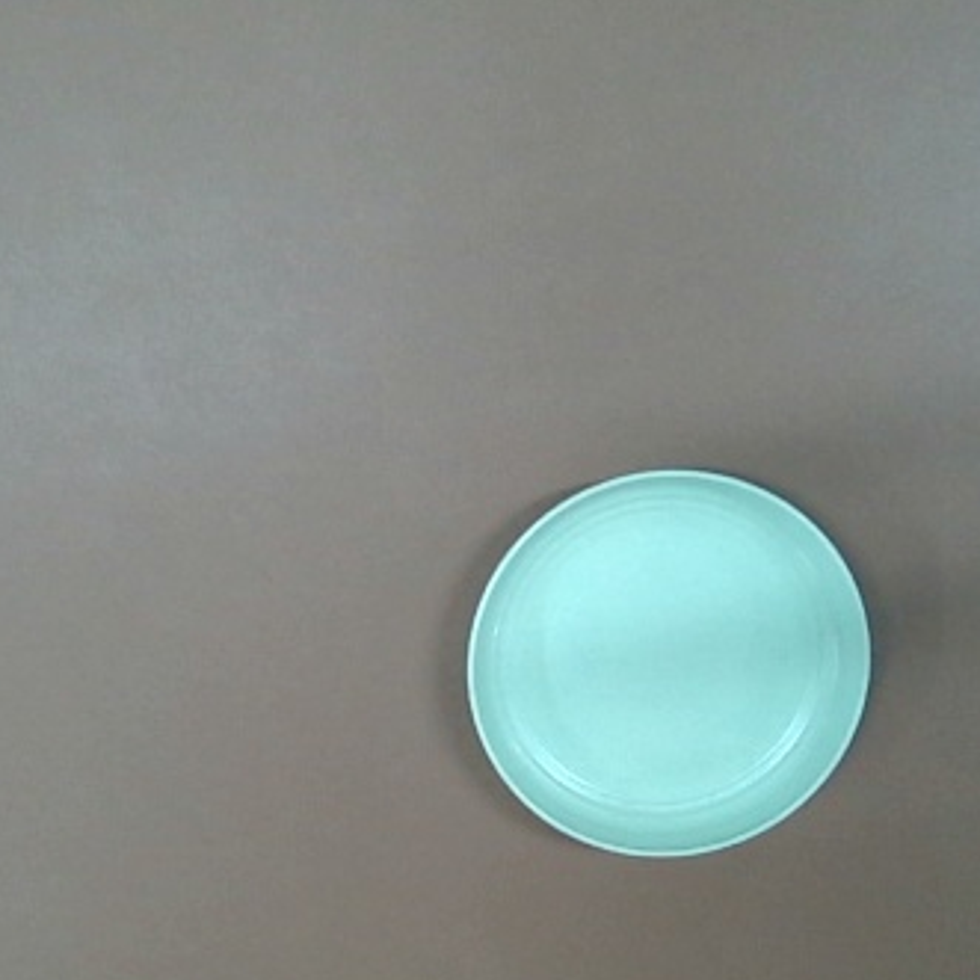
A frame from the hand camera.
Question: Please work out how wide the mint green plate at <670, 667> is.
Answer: approximately 20.4 cm

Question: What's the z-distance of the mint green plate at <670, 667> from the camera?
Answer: approximately 59.3 cm

